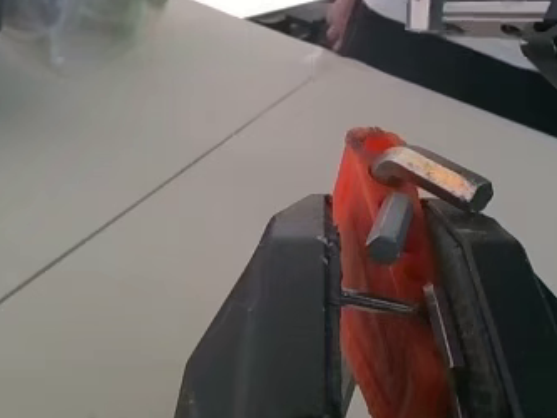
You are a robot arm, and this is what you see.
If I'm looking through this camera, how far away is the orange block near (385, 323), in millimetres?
It's about 84 mm away.

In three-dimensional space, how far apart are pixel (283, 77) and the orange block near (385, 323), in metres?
About 0.595 m apart.

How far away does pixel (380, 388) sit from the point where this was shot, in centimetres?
Looks like 8.3 cm.

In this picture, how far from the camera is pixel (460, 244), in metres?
Approximately 0.076 m.

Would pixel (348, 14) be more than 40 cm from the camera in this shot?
Yes

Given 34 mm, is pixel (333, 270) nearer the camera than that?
No

